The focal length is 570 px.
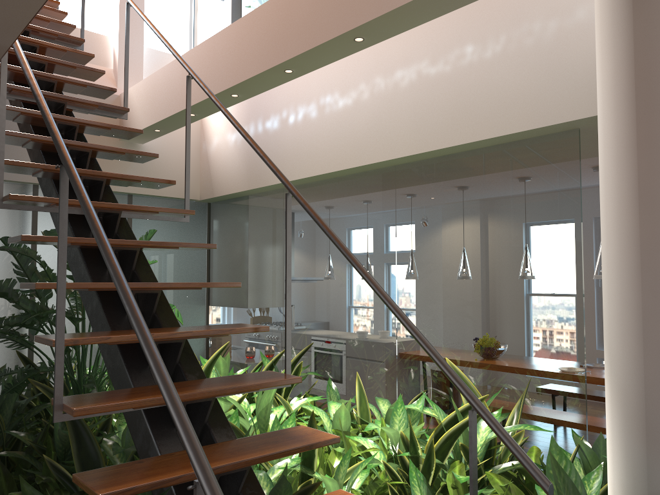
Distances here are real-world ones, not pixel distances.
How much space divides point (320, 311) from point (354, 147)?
48.1 inches

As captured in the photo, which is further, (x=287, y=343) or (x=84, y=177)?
(x=84, y=177)

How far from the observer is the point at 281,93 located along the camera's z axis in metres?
4.39

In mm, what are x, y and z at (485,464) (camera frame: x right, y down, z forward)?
(691, 967, 2548)

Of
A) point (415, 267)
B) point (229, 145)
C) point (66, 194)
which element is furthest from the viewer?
point (229, 145)

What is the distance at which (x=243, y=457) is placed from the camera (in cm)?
163

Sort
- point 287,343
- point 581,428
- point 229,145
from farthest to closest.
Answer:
point 229,145 → point 581,428 → point 287,343

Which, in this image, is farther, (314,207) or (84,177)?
(314,207)

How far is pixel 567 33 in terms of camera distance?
269 cm

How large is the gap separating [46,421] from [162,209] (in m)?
1.55

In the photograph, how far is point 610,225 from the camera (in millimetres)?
1739

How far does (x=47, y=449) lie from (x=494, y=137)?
260 centimetres

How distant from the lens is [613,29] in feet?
5.69

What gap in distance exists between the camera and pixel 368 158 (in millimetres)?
3657

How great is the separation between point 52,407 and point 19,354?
2.80 ft

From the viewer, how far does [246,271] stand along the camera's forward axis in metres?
4.94

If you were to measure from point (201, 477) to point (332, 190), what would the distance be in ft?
10.8

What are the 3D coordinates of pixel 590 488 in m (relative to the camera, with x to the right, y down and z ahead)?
(0.91, 0.85, 2.00)

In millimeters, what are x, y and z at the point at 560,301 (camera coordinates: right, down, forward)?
(1138, 266, 2823)

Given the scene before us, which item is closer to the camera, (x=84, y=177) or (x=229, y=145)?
(x=84, y=177)

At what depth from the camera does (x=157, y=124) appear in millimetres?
4325

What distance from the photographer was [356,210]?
3.94 meters

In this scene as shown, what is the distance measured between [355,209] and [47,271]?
199cm
